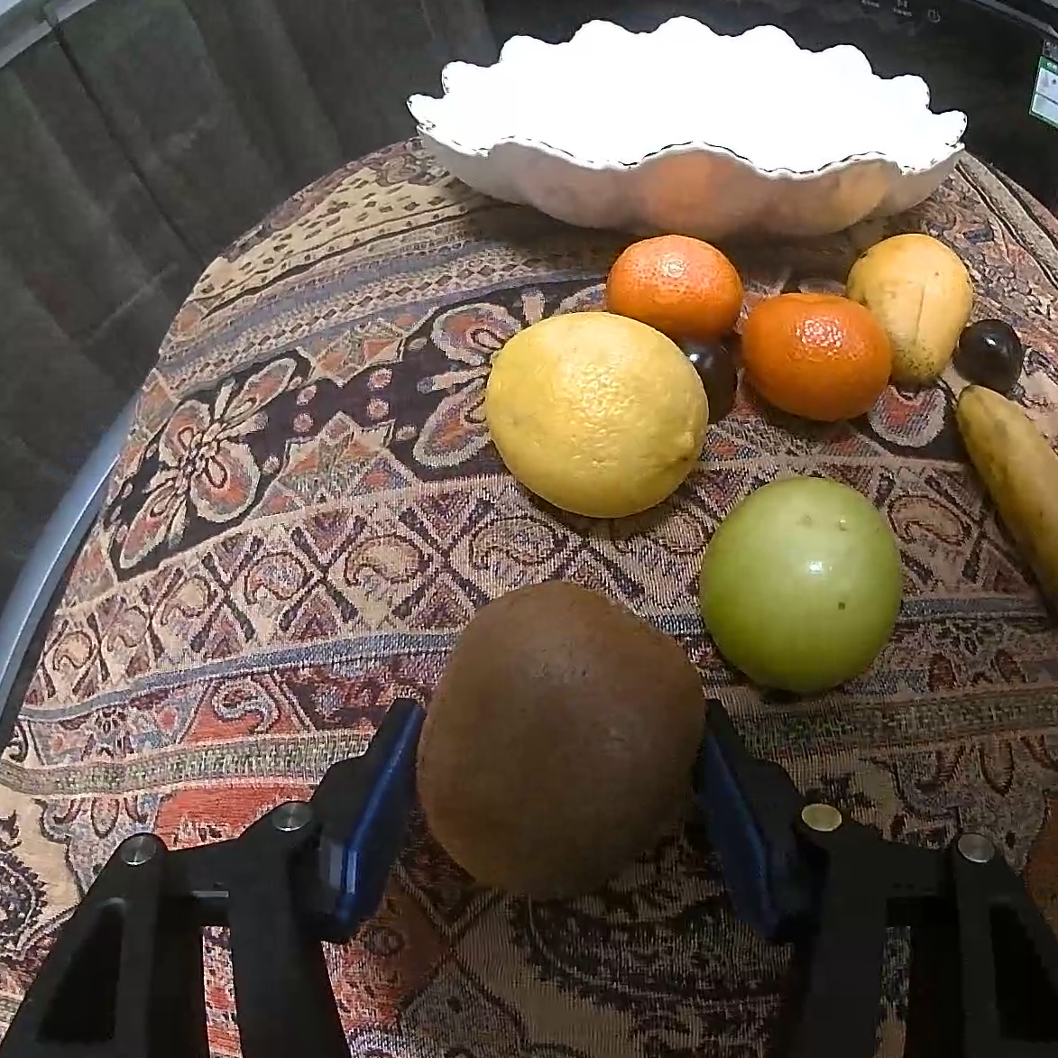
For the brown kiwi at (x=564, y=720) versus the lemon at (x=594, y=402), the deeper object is the lemon.
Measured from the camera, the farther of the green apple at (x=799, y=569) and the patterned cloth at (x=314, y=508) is the patterned cloth.
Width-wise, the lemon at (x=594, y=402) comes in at 2.2 inches.
